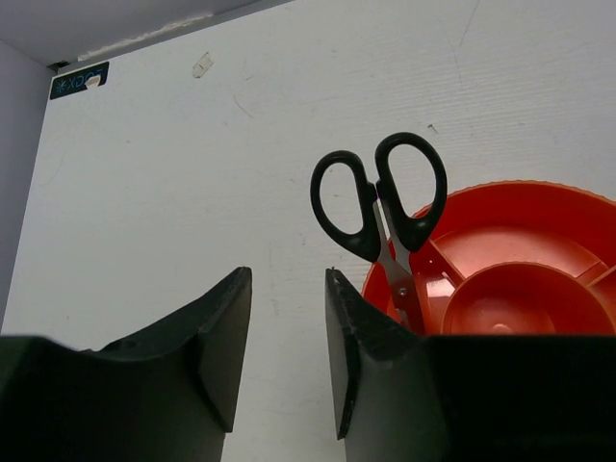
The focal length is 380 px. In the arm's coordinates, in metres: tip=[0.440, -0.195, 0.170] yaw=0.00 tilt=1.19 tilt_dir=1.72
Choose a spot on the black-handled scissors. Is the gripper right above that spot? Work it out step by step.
Black-handled scissors: pixel (409, 231)
Where the gripper would land: (365, 308)
Gap right in the picture ≈ 0.045 m
Gap up in the picture ≈ 0.027 m
Picture right, in the arm's axes = (cos(yaw), sin(yaw)) = (cos(0.00), sin(0.00)) = (1.000, 0.000)
Picture up, in the arm's axes = (-sin(yaw), cos(yaw)) = (0.000, 1.000)
Move = gap right × picture right + gap up × picture up = 0.045 × (1.000, 0.000) + 0.027 × (0.000, 1.000) = (0.045, 0.027) m
Target = tip + move = (0.440, -0.195) + (0.045, 0.027) = (0.485, -0.168) m
Distance to move = √(0.045² + 0.027²) = 0.052 m
Lined up (within 0.02 m)? 0.052 ≥ 0.02, so no
